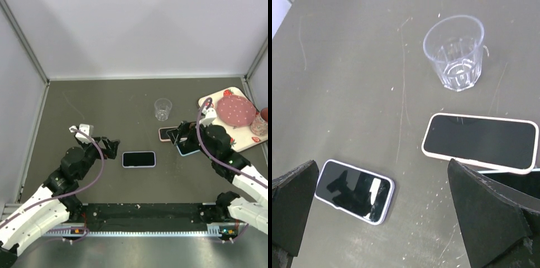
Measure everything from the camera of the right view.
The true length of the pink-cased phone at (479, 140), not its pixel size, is 15.3 cm.
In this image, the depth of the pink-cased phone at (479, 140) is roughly 31.0 cm.
